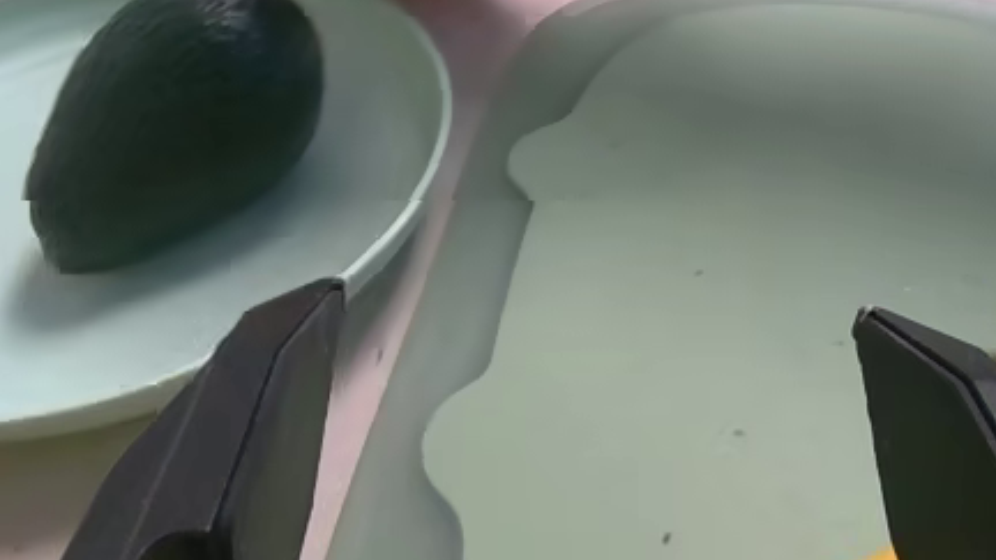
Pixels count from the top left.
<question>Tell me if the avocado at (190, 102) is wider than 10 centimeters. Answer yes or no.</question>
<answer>No</answer>
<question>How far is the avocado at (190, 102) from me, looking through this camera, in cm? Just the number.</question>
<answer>22.0</answer>
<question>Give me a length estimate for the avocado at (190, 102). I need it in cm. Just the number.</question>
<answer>8.2</answer>
